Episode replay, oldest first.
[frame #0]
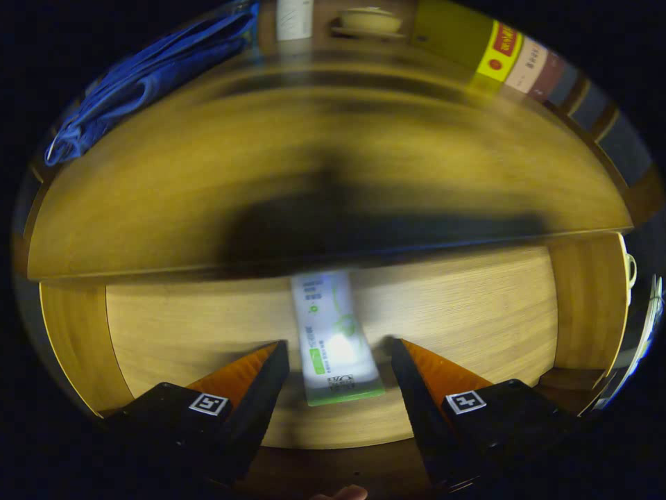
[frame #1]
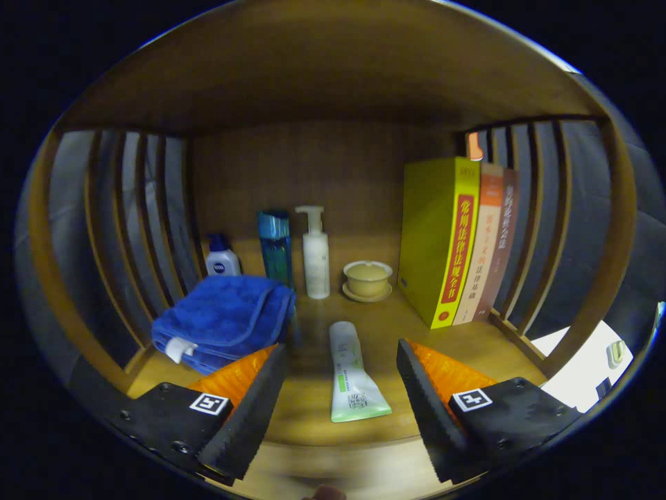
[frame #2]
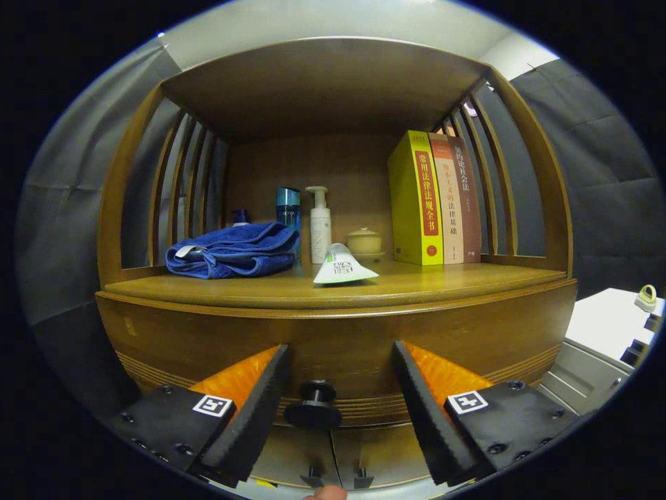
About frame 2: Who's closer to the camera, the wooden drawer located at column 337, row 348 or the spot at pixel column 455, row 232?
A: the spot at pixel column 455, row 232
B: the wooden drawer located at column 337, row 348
B
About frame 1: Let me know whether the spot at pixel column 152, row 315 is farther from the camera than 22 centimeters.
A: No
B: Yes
B
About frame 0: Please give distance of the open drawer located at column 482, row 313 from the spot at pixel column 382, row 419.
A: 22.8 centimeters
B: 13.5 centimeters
B
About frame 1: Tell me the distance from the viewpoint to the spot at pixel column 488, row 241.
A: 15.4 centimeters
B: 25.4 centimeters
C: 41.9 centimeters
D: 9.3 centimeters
B
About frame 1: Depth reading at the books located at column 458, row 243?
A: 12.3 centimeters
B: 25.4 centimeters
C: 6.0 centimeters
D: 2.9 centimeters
B
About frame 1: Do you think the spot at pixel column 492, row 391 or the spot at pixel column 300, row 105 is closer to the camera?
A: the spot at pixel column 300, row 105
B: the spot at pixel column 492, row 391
B
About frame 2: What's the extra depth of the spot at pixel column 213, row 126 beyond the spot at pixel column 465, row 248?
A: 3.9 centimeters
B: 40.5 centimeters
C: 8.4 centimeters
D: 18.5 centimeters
C
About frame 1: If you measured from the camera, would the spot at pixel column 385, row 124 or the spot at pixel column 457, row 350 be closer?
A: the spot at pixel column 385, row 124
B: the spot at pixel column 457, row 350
B
